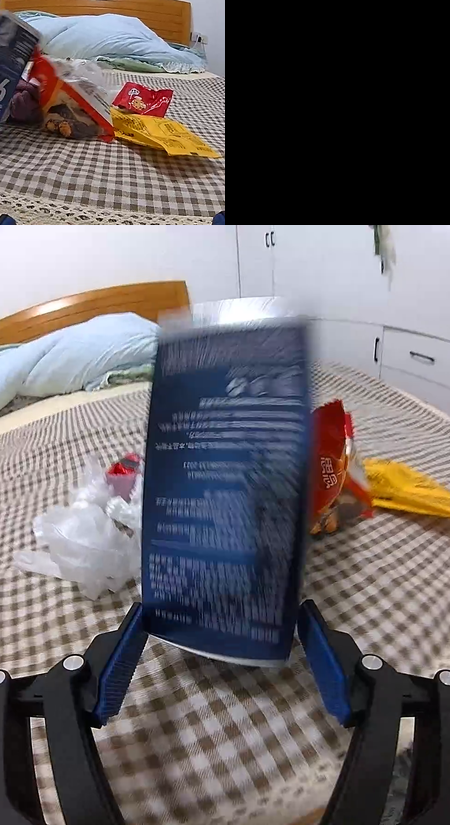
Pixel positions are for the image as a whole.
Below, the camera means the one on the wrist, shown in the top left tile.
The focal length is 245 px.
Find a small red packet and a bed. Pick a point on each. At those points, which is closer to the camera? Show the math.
Small red packet: pixel (141, 98), depth ≈ 38.3 cm
Bed: pixel (156, 192), depth ≈ 19.2 cm
Compare the depths: 19.2 < 38.3
Closer: bed
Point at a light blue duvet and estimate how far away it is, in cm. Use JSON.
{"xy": [109, 41], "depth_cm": 117.0}
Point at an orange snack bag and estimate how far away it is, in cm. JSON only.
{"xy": [73, 104], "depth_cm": 28.1}
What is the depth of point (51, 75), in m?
0.274
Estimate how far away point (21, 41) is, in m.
0.249
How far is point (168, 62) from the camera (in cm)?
117.5
